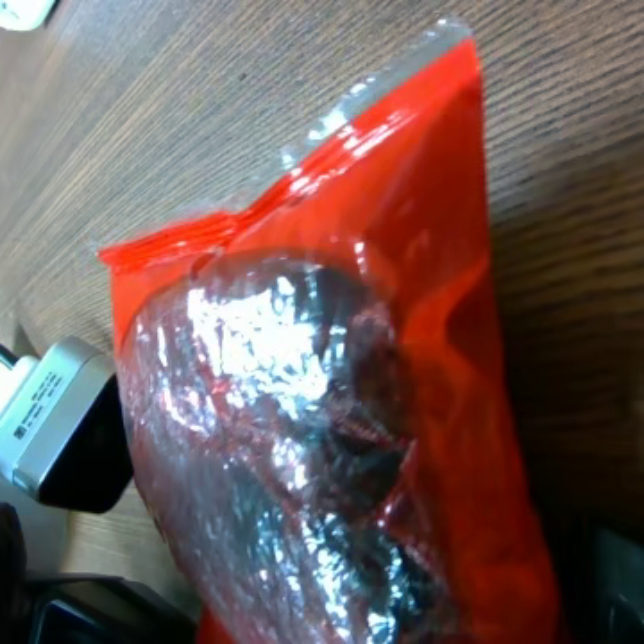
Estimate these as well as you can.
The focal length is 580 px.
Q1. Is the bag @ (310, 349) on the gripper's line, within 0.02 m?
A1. no

